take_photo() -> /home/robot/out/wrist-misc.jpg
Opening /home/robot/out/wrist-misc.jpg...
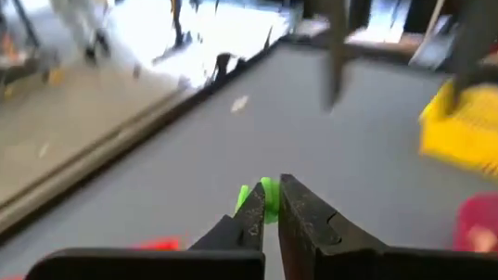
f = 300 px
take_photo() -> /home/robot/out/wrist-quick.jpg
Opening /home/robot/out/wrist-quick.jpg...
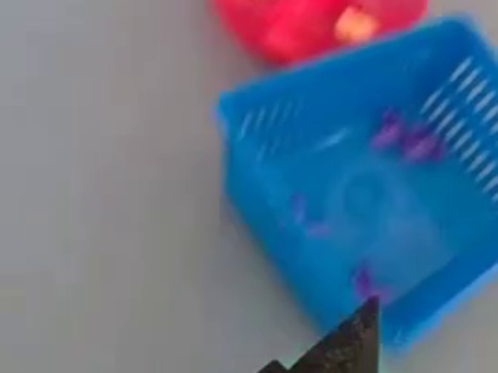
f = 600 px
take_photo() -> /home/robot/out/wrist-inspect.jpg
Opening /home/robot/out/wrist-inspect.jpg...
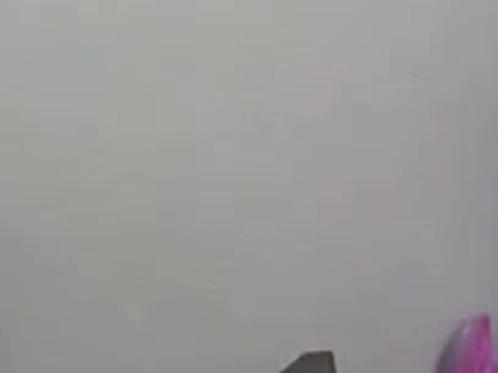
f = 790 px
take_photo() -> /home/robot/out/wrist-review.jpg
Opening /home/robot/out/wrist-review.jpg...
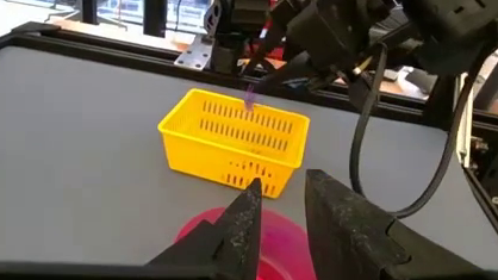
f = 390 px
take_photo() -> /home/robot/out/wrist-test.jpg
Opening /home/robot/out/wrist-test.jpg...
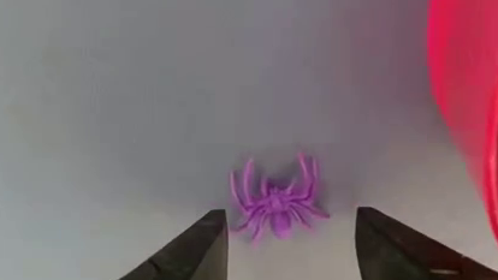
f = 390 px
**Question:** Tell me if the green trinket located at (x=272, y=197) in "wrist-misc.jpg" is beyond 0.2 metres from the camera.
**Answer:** no

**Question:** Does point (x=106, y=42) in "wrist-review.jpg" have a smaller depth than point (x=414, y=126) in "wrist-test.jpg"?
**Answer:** no

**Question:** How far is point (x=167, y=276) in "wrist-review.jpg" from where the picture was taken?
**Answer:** approximately 0.035 metres

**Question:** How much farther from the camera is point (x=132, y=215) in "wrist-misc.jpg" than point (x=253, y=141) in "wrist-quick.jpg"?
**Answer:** 0.084 metres

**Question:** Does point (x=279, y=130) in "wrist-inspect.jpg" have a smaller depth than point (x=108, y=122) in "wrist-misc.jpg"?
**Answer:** yes

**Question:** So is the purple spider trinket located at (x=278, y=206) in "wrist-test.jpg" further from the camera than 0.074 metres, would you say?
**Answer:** yes

